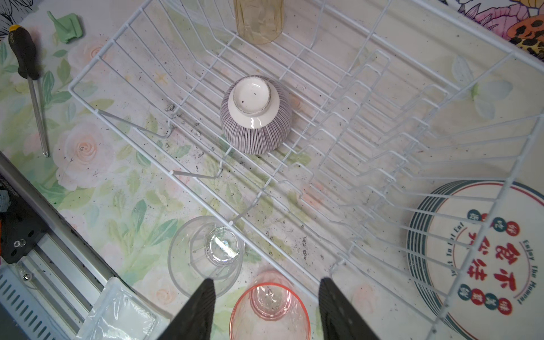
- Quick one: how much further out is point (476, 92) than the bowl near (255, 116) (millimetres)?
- 77 mm
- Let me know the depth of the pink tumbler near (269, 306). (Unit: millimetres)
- 280 mm
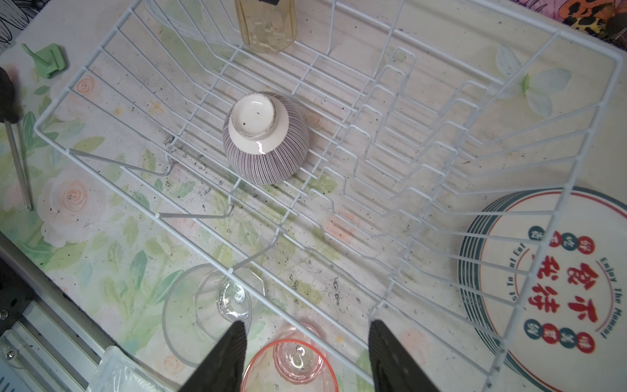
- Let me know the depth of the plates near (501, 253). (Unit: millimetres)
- 245 mm
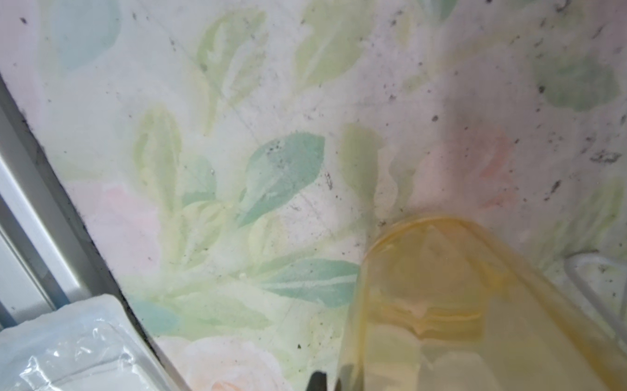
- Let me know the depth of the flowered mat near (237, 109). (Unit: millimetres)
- 118 mm
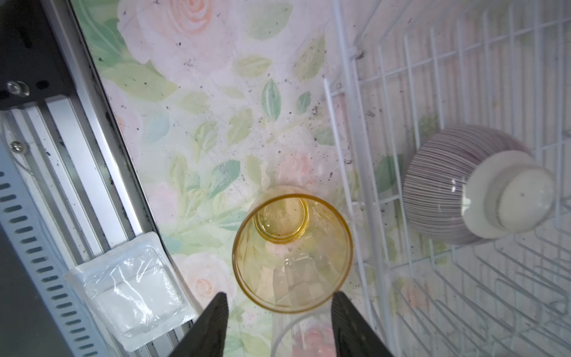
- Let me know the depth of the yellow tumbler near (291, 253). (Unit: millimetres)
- 235 mm
